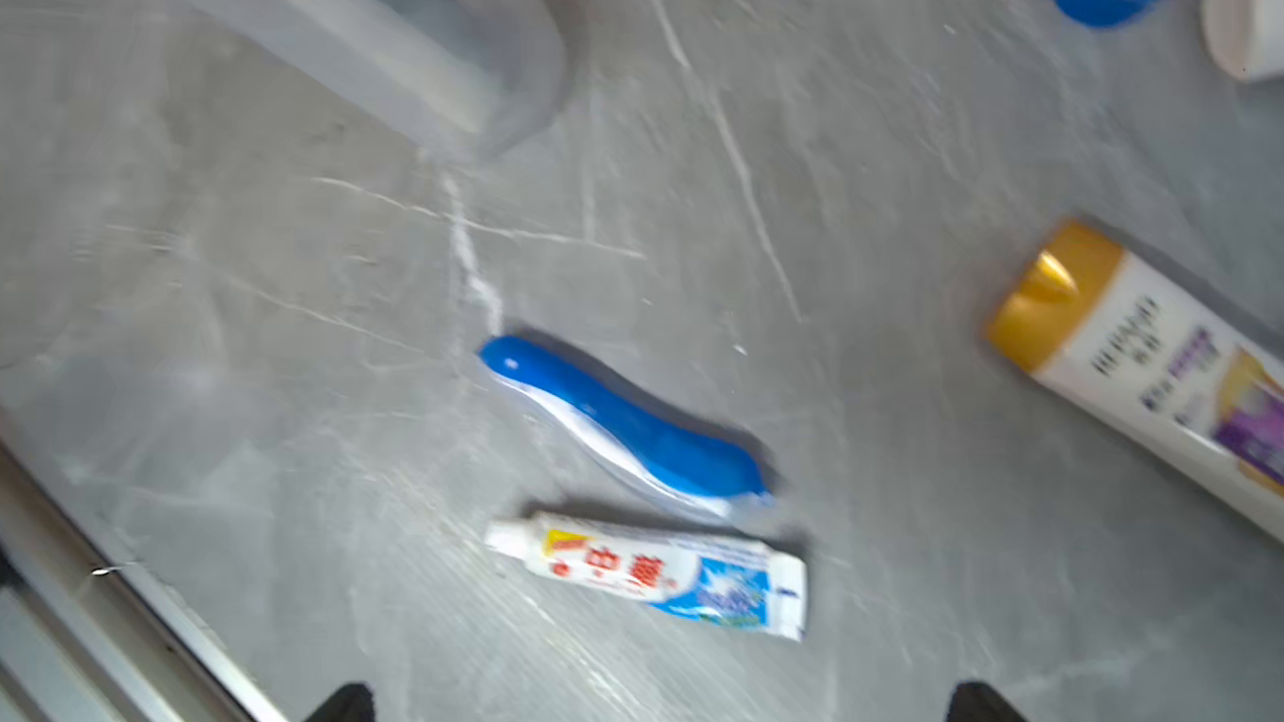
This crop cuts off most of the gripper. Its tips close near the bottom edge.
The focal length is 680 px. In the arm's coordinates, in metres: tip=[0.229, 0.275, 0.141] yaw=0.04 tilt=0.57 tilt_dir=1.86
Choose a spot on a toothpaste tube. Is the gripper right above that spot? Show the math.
Toothpaste tube: pixel (706, 578)
Going straight down, the gripper lands at: (729, 537)
Error right in the image ≈ -0.006 m
Error up in the image ≈ -0.011 m
Image right, in the arm's axes = (cos(yaw), sin(yaw)) = (cos(0.04), sin(0.04)) = (0.999, 0.040)
Image up, in the arm's axes = (-sin(yaw), cos(yaw)) = (-0.040, 0.999)
Move = error right × image right + error up × image up = -0.006 × (0.999, 0.040) + (-0.011) × (-0.040, 0.999) = (-0.006, -0.011) m
Target = tip + move = (0.229, 0.275) + (-0.006, -0.011) = (0.223, 0.264) m
Length of the move = √((-0.006)² + (-0.011)²) = 0.013 m
Lined up (within 0.02 m)? 0.013 < 0.02, so yes
